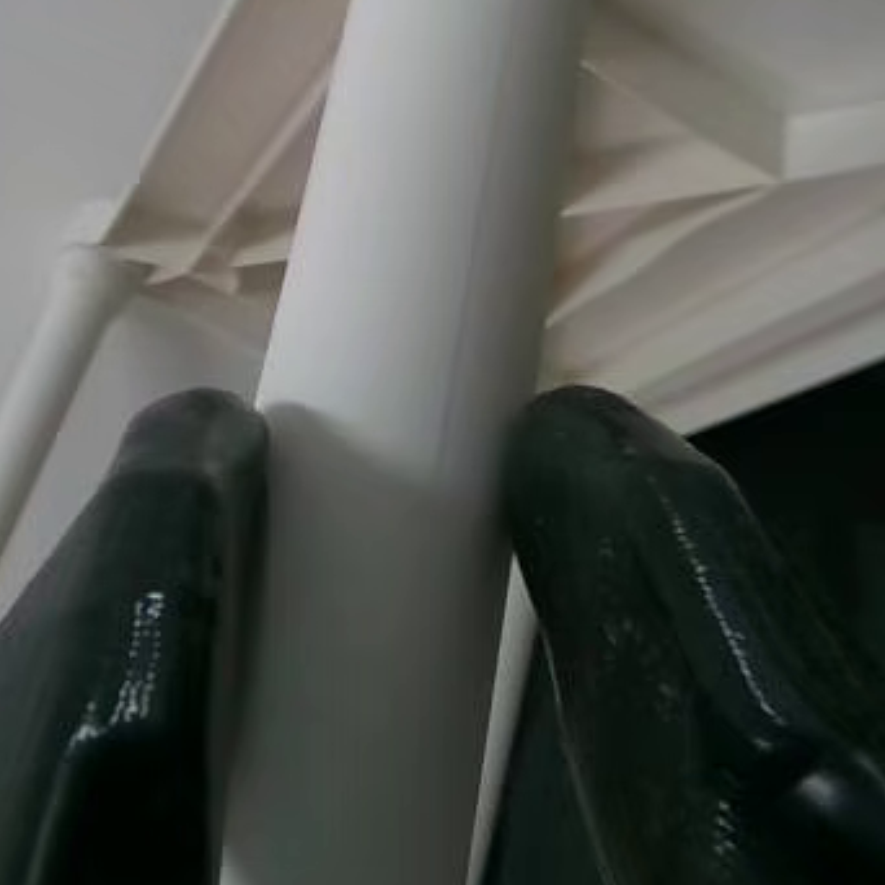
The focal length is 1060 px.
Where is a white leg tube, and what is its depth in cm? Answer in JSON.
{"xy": [404, 340], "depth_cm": 9.9}
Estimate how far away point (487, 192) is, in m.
0.104
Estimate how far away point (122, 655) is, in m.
0.062
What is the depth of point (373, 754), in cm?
8.5
